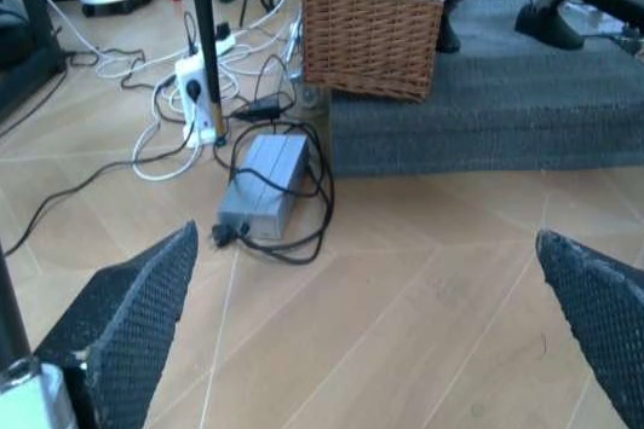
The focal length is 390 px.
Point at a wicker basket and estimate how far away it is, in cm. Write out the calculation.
Location: (369, 29)
Endpoints: (303, 28), (434, 45)
Size in pixels = sqrt((434 - 303)^2 + (45 - 28)^2) = 132 px
Real size ≈ 28.1 cm
Depth = focal length * real size / size in pixels = 390 * 28.1 / 132 = 83.0 cm
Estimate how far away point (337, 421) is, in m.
0.54
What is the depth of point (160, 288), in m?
0.10
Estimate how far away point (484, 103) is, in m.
0.87
